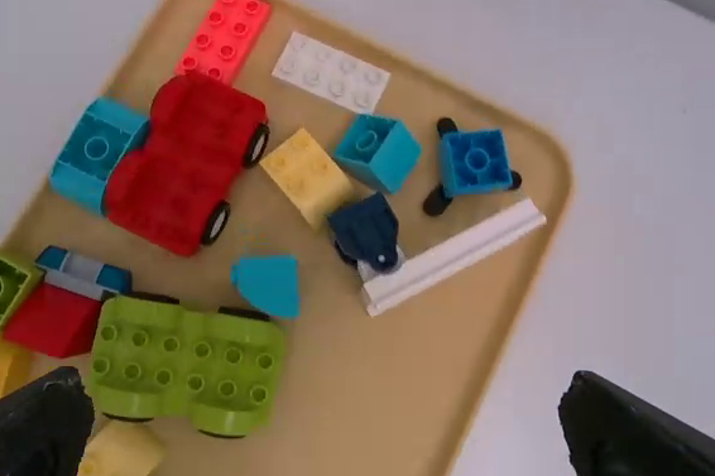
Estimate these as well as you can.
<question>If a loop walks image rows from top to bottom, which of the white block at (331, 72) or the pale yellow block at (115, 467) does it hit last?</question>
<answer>the pale yellow block</answer>
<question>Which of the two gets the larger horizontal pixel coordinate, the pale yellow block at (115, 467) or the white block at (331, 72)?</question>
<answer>the white block</answer>
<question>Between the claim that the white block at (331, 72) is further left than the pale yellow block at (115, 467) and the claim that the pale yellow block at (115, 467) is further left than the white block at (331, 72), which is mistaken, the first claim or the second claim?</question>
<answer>the first claim</answer>
